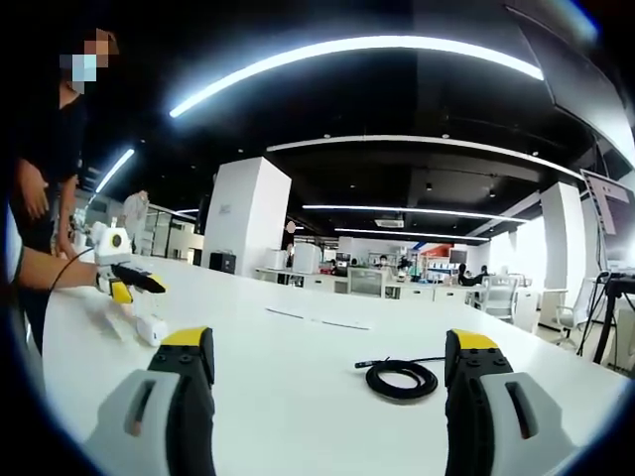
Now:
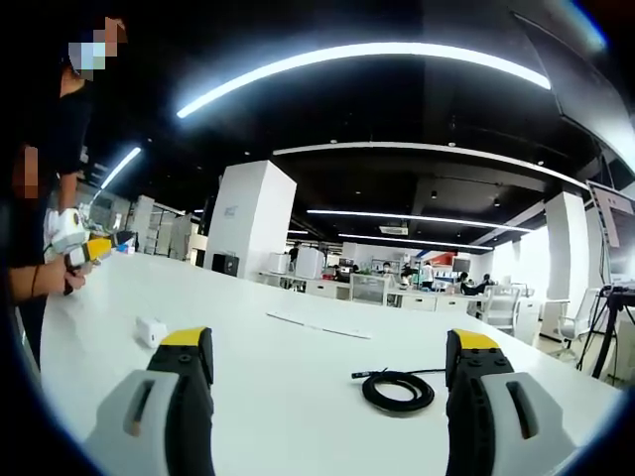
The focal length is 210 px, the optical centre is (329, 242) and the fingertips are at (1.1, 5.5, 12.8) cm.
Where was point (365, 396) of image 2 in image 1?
[368, 384]
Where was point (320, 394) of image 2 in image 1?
[324, 384]
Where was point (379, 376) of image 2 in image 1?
[382, 365]
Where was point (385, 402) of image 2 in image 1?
[389, 390]
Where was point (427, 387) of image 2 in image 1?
[430, 374]
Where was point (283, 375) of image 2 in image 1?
[285, 367]
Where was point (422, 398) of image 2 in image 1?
[425, 385]
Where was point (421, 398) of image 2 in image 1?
[424, 385]
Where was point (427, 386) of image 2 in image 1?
[430, 373]
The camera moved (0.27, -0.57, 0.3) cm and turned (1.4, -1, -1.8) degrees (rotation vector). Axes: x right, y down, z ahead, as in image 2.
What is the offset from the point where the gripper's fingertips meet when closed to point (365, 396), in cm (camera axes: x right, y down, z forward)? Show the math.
Match in image 1: (368, 384)
Lens distortion: too large to triangulate
Estimated depth ≈ 19.6 cm
Right of the camera ≈ 4.2 cm
Down from the camera ≈ 18.0 cm
From the fingertips = (right, down, depth) - fingertips = (4.2, 18.0, 19.6) - (1.1, 5.5, 12.8) = (3.1, 12.5, 6.8) cm
Between the fingers? no
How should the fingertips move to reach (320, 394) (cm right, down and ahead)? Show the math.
Match in image 1: (324, 384)
Lens distortion: too large to triangulate
Estimated depth ≈ 20.3 cm
Right of the camera ≈ -1.0 cm
Down from the camera ≈ 18.1 cm
From the fingertips = (right, down, depth) - fingertips = (-1.0, 18.1, 20.3) - (1.1, 5.5, 12.8) = (-2.1, 12.6, 7.5) cm
Between the fingers? no
